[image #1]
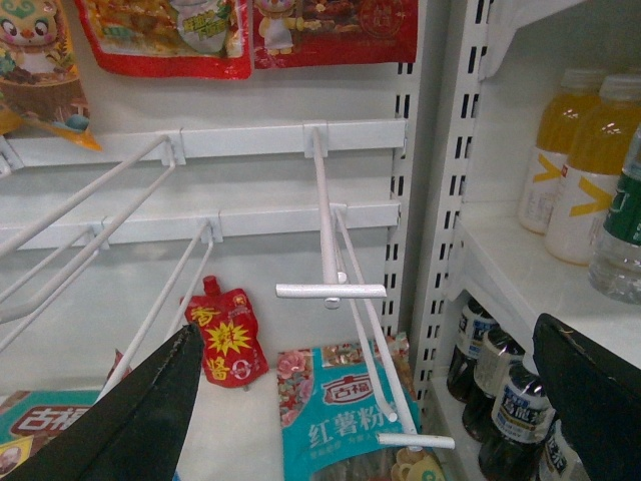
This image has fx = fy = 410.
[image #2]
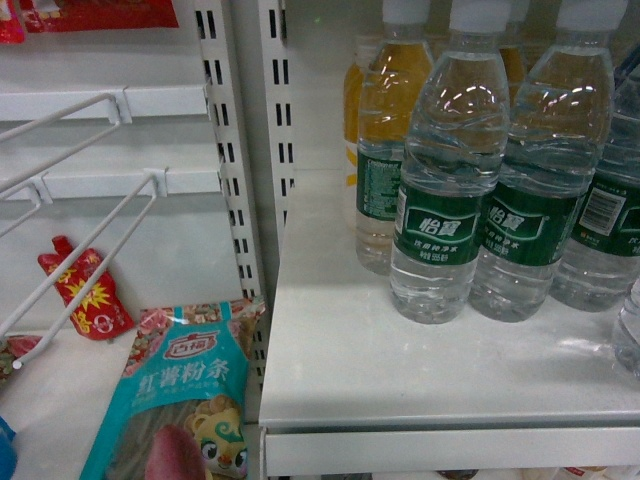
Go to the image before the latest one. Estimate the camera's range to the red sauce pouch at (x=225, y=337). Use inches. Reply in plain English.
I'd estimate 22.4 in.

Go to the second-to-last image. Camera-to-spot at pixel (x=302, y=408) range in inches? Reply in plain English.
About 21.2 in.

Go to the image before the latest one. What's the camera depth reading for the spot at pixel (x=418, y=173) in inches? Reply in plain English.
Around 21.3 in.

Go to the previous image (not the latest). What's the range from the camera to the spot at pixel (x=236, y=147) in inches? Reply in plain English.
Depth: 17.0 in.

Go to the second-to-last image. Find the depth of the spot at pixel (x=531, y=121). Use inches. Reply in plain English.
Roughly 18.9 in.

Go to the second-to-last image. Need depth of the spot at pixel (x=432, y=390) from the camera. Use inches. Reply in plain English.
The depth is 26.6 in.

